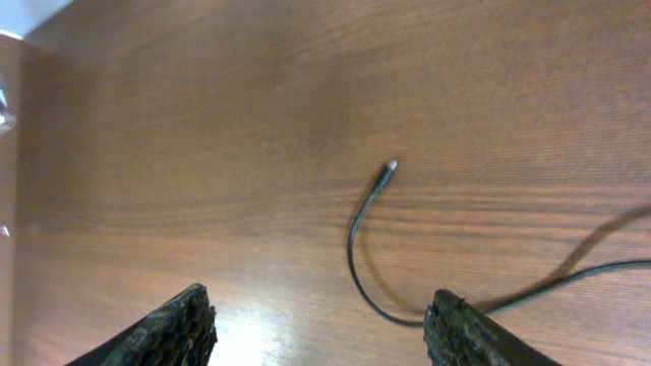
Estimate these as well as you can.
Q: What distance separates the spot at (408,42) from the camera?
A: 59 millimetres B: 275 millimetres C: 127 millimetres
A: B
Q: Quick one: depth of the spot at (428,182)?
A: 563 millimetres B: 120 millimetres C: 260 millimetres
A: C
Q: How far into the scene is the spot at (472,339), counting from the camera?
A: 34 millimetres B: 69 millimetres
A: B
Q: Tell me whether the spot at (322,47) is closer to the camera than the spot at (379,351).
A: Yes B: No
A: B
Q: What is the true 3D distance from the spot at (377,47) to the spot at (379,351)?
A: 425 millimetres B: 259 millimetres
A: B
